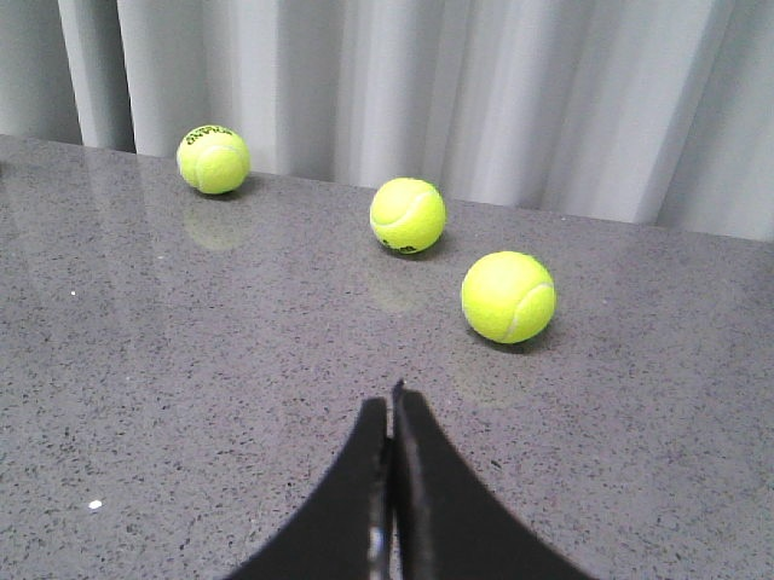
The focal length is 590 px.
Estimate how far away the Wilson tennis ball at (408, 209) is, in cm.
51.1
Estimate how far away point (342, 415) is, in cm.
36.3
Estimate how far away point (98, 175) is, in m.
0.62
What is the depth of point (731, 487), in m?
0.34
